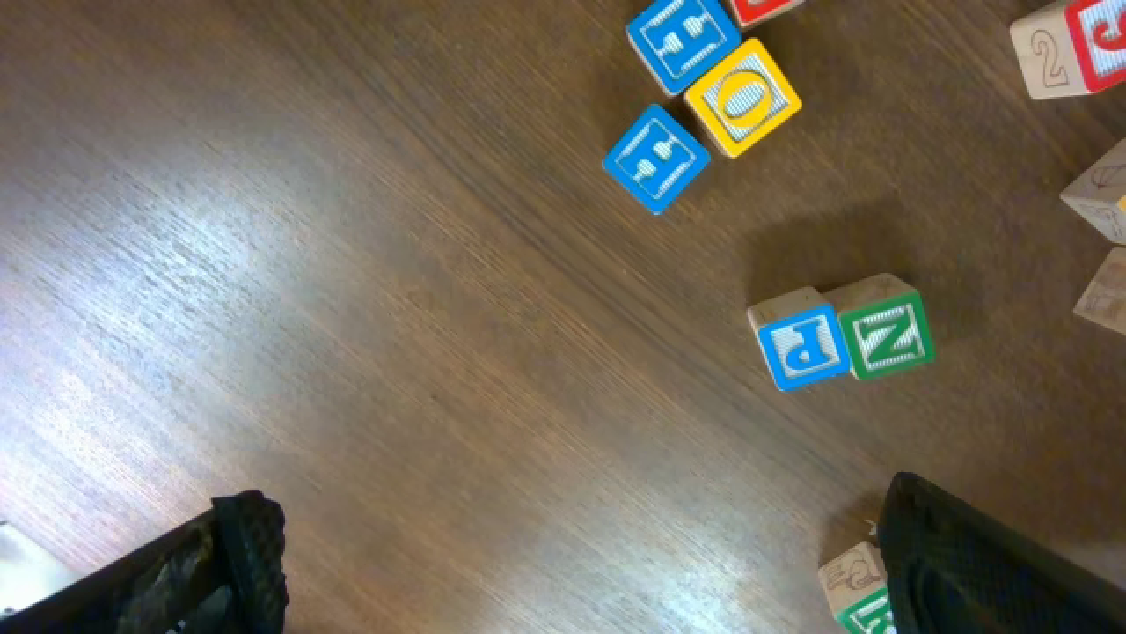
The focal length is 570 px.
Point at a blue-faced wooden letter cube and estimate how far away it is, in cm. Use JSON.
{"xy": [655, 161], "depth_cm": 21.6}
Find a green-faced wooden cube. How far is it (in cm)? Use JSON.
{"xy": [877, 305], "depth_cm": 21.8}
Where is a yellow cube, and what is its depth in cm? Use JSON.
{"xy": [741, 97], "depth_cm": 20.4}
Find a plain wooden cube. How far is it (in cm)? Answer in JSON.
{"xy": [1093, 194], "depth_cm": 20.8}
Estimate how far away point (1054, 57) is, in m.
0.194
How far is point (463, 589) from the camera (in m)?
0.333
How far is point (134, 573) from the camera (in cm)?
6.6
